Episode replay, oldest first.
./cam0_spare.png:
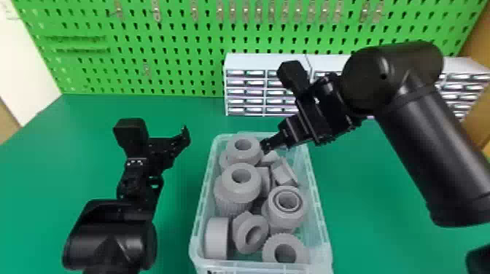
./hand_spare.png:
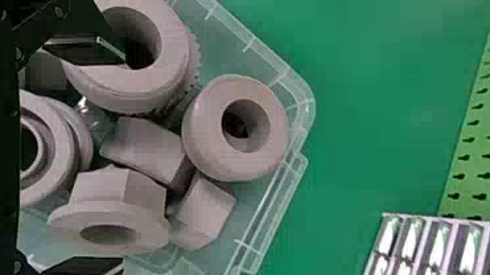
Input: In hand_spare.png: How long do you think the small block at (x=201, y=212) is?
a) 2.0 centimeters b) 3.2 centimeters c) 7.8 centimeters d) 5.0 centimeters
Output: c
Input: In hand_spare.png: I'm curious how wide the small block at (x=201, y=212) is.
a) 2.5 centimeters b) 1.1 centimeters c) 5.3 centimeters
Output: c
